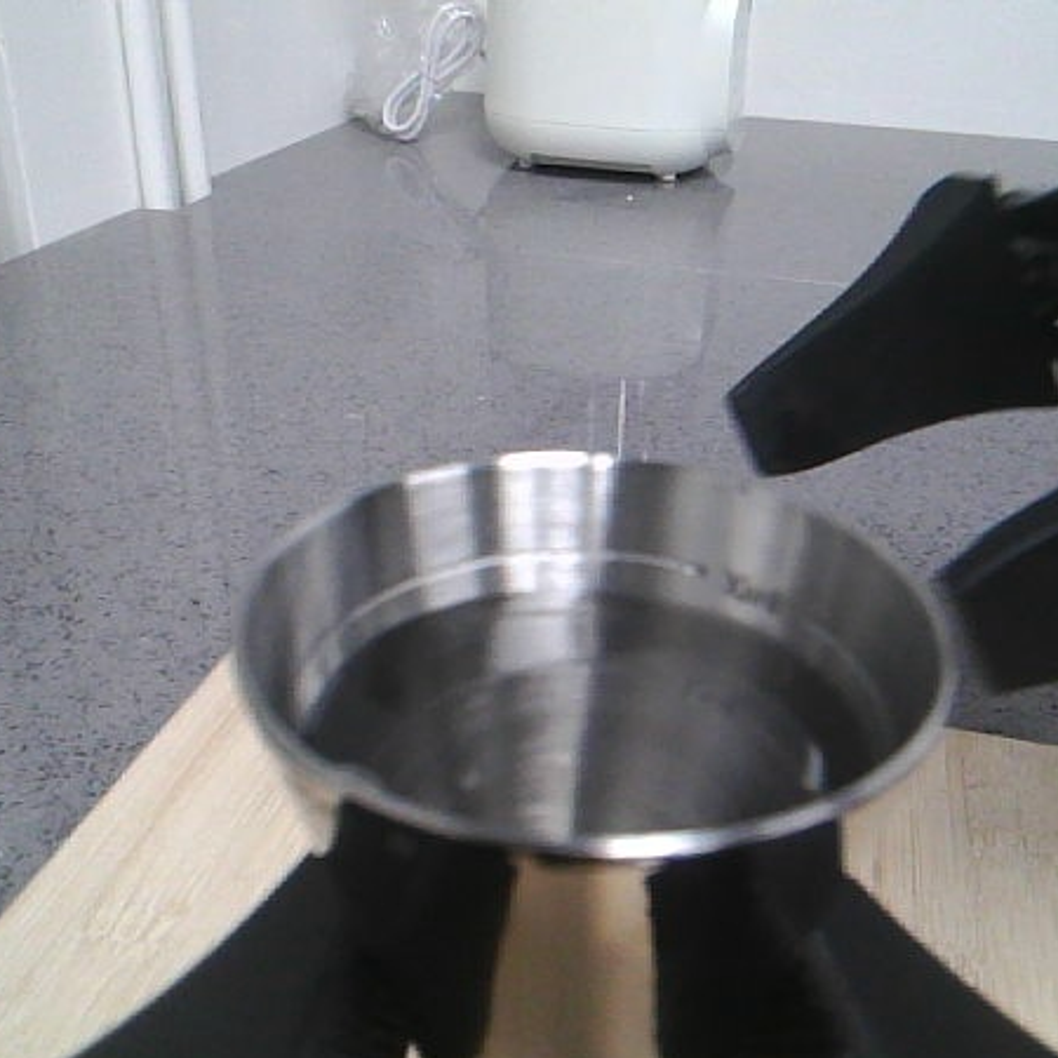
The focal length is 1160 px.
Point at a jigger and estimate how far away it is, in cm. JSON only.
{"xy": [577, 699], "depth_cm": 10.1}
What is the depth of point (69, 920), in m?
0.239
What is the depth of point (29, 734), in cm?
31.6
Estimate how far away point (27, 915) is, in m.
0.239
